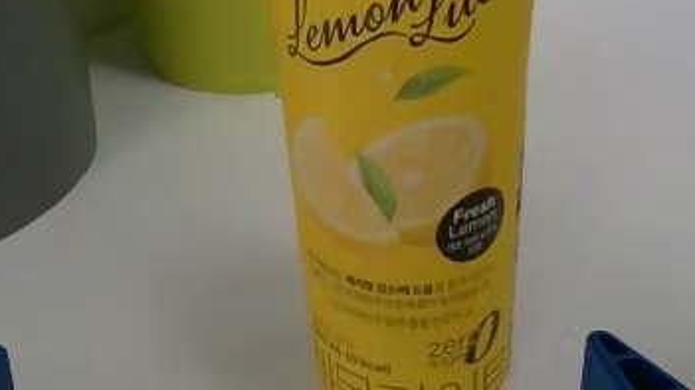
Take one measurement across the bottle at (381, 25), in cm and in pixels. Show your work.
Physical span ≈ 6.0 cm
Endpoints: (272, 25), (531, 25)
Span in pixels = 531 - 272 = 259 px
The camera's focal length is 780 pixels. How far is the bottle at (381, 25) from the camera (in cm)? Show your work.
Distance from the camera = focal length * physical span / span in pixels = 780 * 6.0 / 259 = 18.1 cm
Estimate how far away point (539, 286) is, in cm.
27.9
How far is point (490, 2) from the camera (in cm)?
16.4
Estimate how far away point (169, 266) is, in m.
0.309
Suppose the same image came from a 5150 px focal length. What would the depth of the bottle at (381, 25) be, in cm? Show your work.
Distance from the camera = focal length * physical span / span in pixels = 5150 * 6.0 / 259 = 119.3 cm
